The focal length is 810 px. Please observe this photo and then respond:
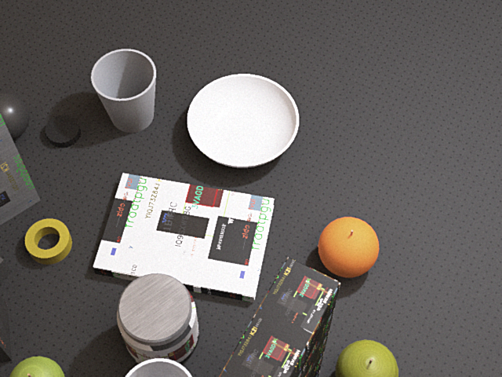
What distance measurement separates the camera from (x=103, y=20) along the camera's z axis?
1.222 metres

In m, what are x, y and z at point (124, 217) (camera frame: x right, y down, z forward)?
(-0.161, 0.037, 1.034)

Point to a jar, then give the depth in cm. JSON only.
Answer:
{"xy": [158, 319], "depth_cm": 88.5}

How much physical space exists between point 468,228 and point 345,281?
0.178 m

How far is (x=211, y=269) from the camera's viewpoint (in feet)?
3.277

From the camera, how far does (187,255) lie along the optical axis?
1008 mm

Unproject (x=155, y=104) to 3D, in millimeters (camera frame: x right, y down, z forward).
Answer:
(-134, -117, 1144)

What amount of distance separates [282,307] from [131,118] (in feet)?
1.542

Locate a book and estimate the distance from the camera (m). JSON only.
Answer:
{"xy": [186, 236], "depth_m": 1.021}

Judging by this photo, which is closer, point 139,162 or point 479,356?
point 479,356

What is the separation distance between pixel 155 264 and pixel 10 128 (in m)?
0.271

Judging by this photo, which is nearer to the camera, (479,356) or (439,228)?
(479,356)

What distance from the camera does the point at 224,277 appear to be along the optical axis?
39.10 inches

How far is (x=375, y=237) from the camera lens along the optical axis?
980 millimetres

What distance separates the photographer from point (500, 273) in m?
1.015

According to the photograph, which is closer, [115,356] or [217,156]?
[115,356]

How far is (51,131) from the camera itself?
3.631 feet

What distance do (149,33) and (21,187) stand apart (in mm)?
327

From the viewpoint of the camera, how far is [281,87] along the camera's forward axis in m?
1.109
